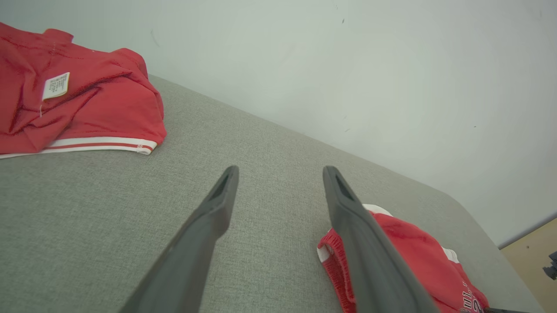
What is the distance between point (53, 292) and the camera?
13.6 centimetres

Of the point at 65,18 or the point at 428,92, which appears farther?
the point at 428,92

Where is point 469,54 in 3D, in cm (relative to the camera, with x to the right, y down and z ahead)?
(50.5, -25.0, 54.3)

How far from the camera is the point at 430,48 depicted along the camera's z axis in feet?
1.753

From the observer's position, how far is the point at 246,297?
0.183 metres

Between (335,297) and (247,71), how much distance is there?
50.8 cm

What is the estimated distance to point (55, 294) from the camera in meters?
0.137

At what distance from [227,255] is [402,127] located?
2.153ft

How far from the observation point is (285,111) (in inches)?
24.44

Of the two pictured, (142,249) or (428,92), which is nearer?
(142,249)

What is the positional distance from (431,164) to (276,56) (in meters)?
0.656

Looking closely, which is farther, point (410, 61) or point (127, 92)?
point (410, 61)

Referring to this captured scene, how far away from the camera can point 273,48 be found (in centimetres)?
52.5

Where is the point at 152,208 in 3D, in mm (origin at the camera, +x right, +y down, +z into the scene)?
(-121, 57, 204)

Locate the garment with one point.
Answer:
[417,257]

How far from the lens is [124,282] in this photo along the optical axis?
0.518 ft

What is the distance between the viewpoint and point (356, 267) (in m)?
0.065

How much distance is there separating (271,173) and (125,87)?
20.5 centimetres
